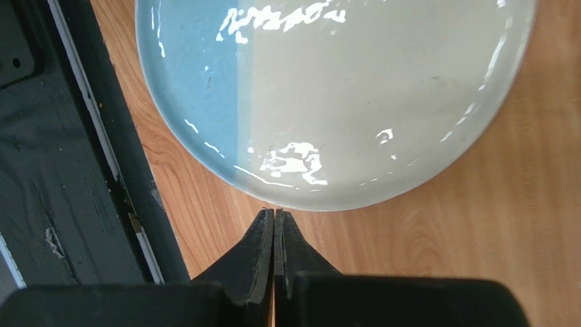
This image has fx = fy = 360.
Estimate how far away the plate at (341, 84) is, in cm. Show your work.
Actual span ~ 20.3 cm
Edges: (151, 93), (507, 93)
Span in pixels = 507 - 151 = 356 px
Distance from the camera = focal length * actual span / span in pixels = 360 * 20.3 / 356 = 20.5 cm
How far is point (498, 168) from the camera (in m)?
0.202
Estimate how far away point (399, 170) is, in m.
0.213
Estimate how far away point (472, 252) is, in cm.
21.9
